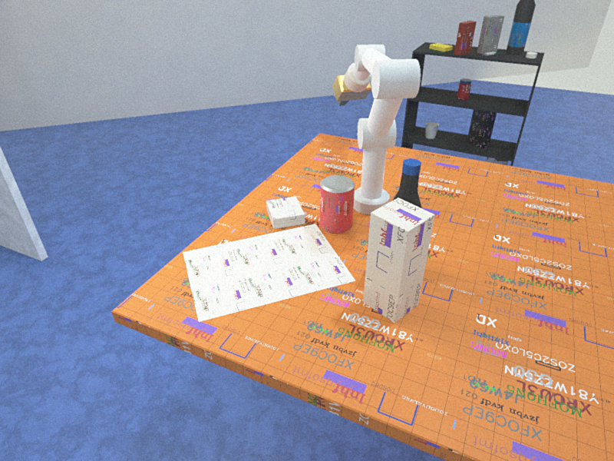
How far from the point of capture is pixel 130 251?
2222 mm

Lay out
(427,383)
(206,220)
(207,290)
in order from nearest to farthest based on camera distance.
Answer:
1. (427,383)
2. (207,290)
3. (206,220)

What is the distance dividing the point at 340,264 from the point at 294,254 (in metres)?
0.099

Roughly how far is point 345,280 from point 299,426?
2.667 feet

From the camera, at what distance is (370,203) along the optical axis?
39.64 inches

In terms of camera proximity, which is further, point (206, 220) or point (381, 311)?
point (206, 220)

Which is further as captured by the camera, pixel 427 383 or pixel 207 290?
pixel 207 290

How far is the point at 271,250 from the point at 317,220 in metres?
0.150

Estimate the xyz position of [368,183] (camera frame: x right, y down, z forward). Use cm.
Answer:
(14.1, -10.8, 99.8)

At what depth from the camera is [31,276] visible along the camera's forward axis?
81.32 inches

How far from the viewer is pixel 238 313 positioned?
767 millimetres

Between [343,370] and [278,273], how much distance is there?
256mm

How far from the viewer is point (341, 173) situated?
3.954ft

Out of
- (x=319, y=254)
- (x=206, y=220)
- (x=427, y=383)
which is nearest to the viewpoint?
(x=427, y=383)

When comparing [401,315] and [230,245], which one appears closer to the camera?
[401,315]

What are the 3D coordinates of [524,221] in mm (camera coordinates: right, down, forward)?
(496, -20, 999)

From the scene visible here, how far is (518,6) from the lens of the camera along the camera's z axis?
220.4 centimetres

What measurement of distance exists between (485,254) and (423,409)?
1.333 ft

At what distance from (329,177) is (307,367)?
0.432 metres

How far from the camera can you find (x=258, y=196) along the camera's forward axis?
1105mm

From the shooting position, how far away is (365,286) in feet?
2.509

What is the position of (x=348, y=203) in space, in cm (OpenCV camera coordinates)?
(8.7, -5.8, 92.5)

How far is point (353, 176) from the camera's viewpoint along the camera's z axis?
1.190m
